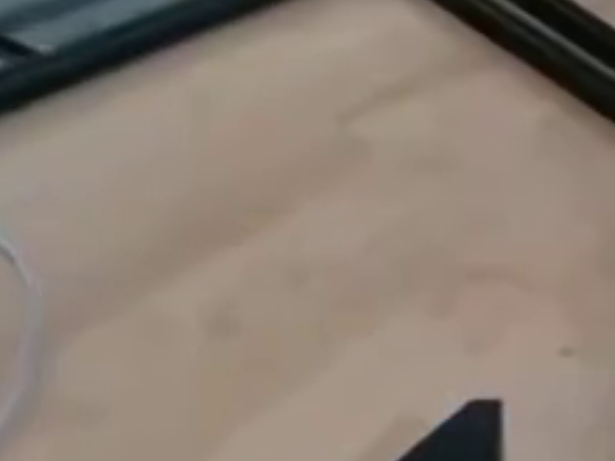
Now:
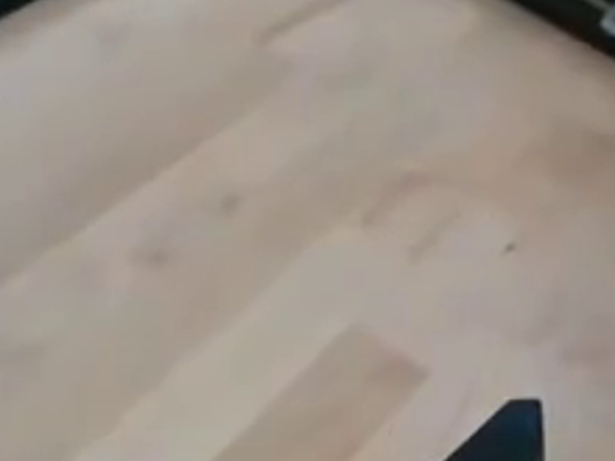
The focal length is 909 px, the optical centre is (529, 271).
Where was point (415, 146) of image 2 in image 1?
[483, 239]
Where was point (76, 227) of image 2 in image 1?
[150, 289]
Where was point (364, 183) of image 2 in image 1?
[432, 271]
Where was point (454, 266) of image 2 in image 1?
[513, 364]
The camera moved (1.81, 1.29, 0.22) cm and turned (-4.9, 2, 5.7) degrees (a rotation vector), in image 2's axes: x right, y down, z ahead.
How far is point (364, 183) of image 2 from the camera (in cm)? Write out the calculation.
Match in image 1: (432, 271)
Lens distortion: small
With the camera's turn undone = (432, 271) rotated by (4.9, -2, -5.7) degrees = (396, 204)
Disparity in x = 396 − 364 = 32 px
Pixels from centre = 396 − 529 = -133 px
Depth = (focal length × move right − pixels from centre × move ahead) ÷ disparity = (909 × 1.81 − (-133) × 0.22) ÷ 32 = (1645.29 − (-29.26)) ÷ 32 = 1674.55 ÷ 32 = 52.3 cm
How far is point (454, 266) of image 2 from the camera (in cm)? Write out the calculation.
Match in image 1: (513, 364)
Lens distortion: small
With the camera's turn undone = (513, 364) rotated by (4.9, -2, -5.7) degrees = (487, 289)
Disparity in x = 487 − 454 = 33 px
Pixels from centre = 487 − 529 = -42 px
Depth = (focal length × move right − pixels from centre × move ahead) ÷ disparity = (909 × 1.81 − (-42) × 0.22) ÷ 33 = (1645.29 − (-9.24)) ÷ 33 = 1654.53 ÷ 33 = 50.1 cm
